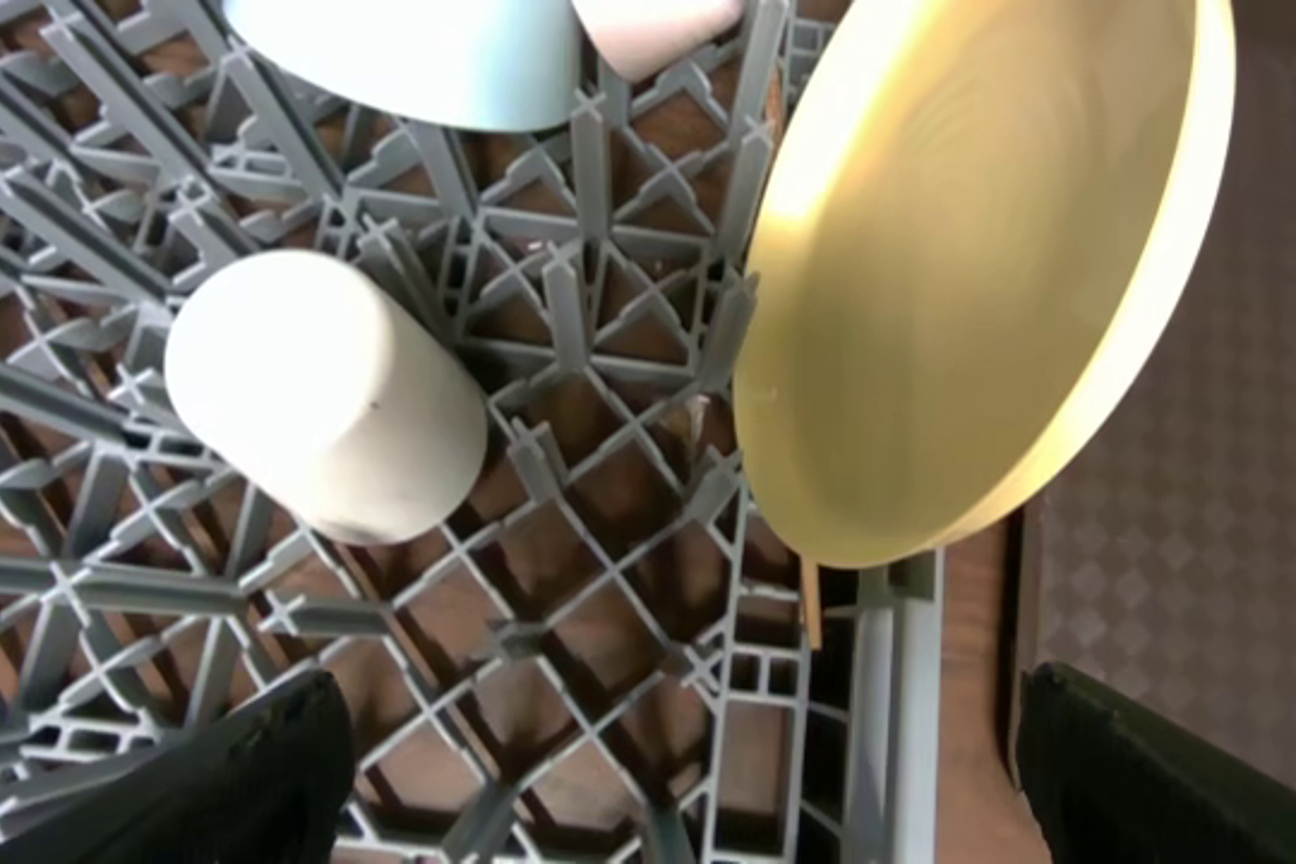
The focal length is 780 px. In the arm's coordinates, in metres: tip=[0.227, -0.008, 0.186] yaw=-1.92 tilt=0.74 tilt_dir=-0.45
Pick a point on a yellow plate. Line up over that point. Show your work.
Yellow plate: at (990, 200)
Spot straight below the gripper: (623, 673)
Gap right in the image ≈ 0.090 m
Gap up in the image ≈ 0.122 m
Image right, in the arm's axes = (cos(yaw), sin(yaw)) = (cos(-1.92), sin(-1.92)) = (-0.342, -0.940)
Image up, in the arm's axes = (-sin(yaw), cos(yaw)) = (0.940, -0.342)
Move = gap right × image right + gap up × image up = 0.090 × (-0.342, -0.940) + 0.122 × (0.940, -0.342) = (0.084, -0.126) m
Target = tip + move = (0.227, -0.008) + (0.084, -0.126) = (0.311, -0.134) m
Distance to move = √(0.084² + (-0.126)²) = 0.151 m
Lined up already (within 0.02 m)? 0.151 ≥ 0.02, so no
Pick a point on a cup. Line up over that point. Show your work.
Cup: at (322, 394)
Spot straight below the gripper: (623, 673)
Gap right in the image ≈ -0.079 m
Gap up in the image ≈ 0.067 m
Image right, in the arm's axes = (cos(yaw), sin(yaw)) = (cos(-1.92), sin(-1.92)) = (-0.342, -0.940)
Image up, in the arm's axes = (-sin(yaw), cos(yaw)) = (0.940, -0.342)
Move = gap right × image right + gap up × image up = -0.079 × (-0.342, -0.940) + 0.067 × (0.940, -0.342) = (0.090, 0.051) m
Target = tip + move = (0.227, -0.008) + (0.090, 0.051) = (0.317, 0.043) m
Distance to move = √(0.090² + 0.051²) = 0.103 m
Lined up already (within 0.02 m)? 0.103 ≥ 0.02, so no
